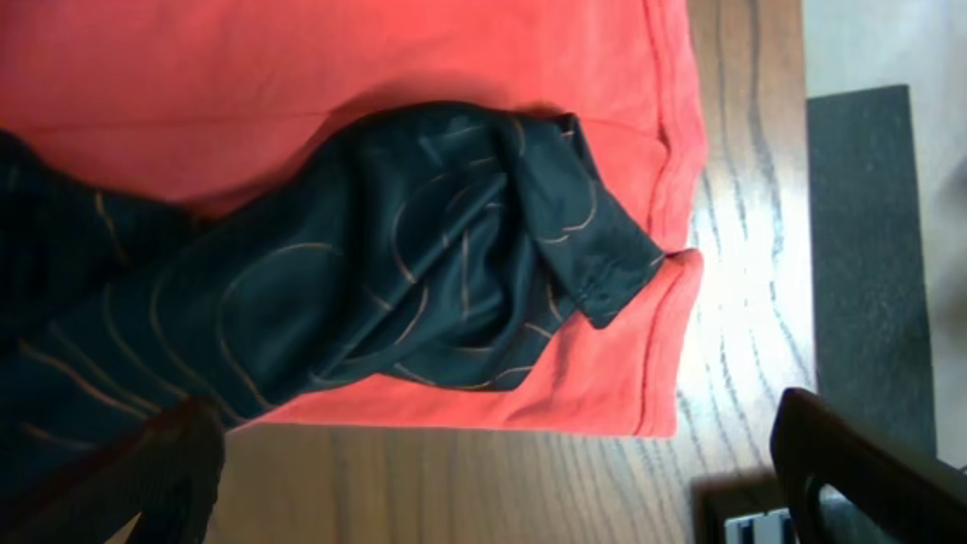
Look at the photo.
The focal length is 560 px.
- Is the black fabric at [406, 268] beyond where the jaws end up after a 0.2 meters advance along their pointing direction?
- nope
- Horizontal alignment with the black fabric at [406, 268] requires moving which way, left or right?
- left
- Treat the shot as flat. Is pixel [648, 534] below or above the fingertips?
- below
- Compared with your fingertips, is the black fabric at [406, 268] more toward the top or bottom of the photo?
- top
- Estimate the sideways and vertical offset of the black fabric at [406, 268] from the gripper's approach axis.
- left 0.033 meters, then down 0.028 meters
